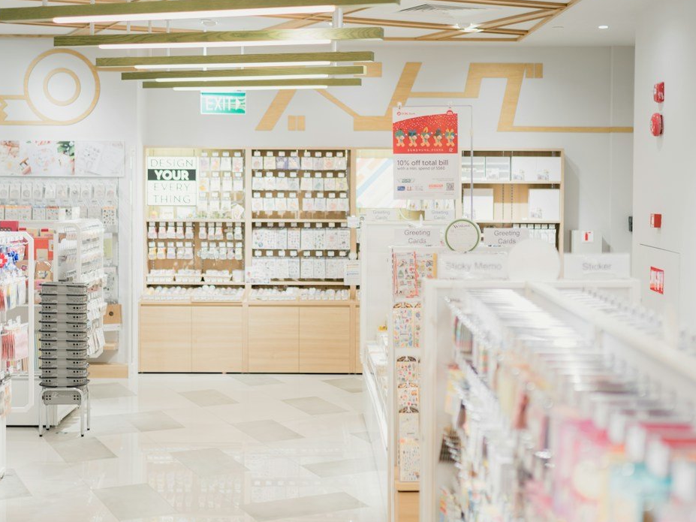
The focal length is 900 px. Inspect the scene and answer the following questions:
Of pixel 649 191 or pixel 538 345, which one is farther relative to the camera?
pixel 649 191

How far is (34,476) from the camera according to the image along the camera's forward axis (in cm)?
648

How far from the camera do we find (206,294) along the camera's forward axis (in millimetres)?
10173

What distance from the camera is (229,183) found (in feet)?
33.8

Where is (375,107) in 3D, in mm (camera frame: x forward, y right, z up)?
(10286, 311, 1769)

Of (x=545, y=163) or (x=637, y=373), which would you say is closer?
(x=637, y=373)

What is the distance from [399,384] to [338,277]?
5.18 m

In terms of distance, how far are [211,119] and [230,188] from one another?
82 cm

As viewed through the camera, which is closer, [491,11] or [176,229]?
[491,11]

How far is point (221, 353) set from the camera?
1004cm

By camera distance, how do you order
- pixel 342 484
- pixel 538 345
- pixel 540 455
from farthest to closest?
1. pixel 342 484
2. pixel 538 345
3. pixel 540 455

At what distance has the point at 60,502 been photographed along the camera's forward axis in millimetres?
5968

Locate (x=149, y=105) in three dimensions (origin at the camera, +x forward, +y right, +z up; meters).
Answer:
(10.31, -2.28, 1.78)

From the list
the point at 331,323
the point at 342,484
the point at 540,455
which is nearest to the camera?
the point at 540,455

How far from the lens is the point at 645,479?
1.54 m

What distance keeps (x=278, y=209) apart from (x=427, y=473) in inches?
269

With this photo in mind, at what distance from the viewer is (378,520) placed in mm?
5621

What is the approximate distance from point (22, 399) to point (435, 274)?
4.14 metres

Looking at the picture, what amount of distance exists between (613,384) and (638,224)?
6.17m

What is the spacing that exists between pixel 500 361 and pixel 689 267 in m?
4.65

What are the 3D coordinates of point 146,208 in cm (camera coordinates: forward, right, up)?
(1032, -230, 60)

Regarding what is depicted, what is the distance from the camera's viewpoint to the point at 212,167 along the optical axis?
10277mm

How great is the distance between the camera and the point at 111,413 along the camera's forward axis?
826cm
